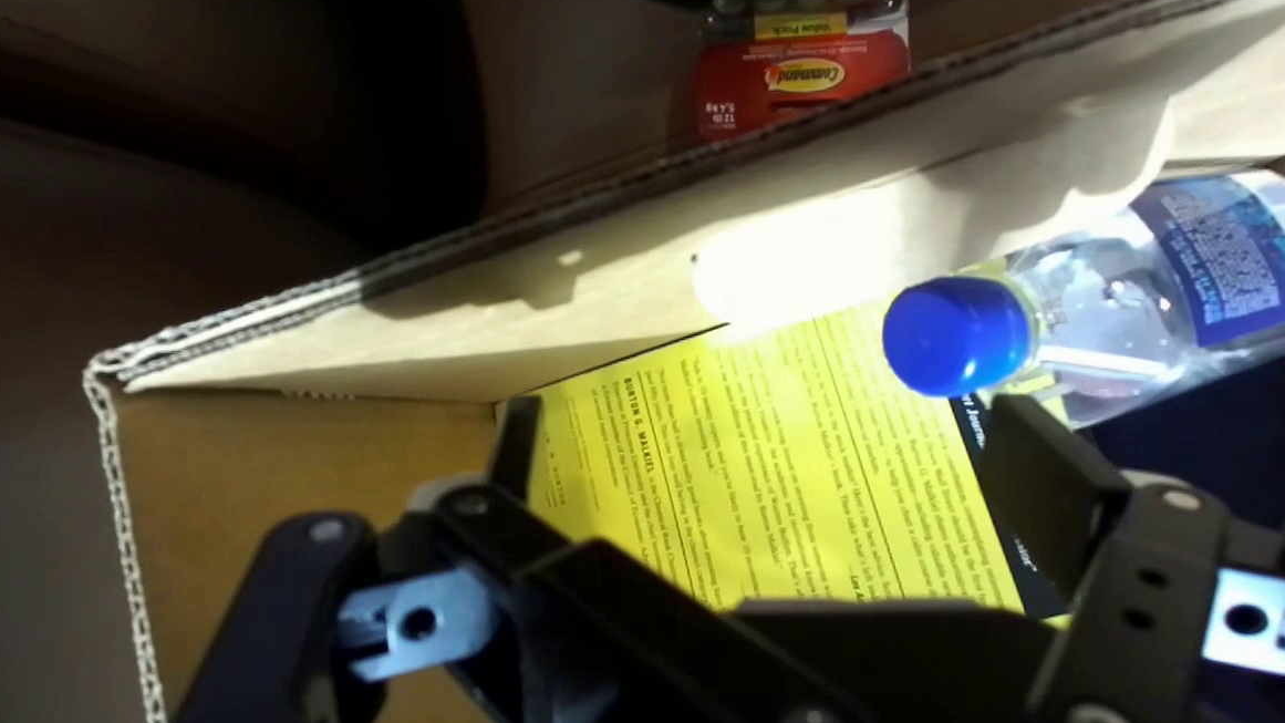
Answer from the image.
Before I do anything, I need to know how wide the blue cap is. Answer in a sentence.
The blue cap is approximately 3.4 centimetres in width.

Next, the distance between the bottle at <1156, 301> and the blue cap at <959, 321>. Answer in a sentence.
Between the bottle at <1156, 301> and the blue cap at <959, 321>, the distance is 5.9 centimetres.

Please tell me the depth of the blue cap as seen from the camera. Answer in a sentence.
The blue cap lies at roughly 18.9 centimetres from the camera.

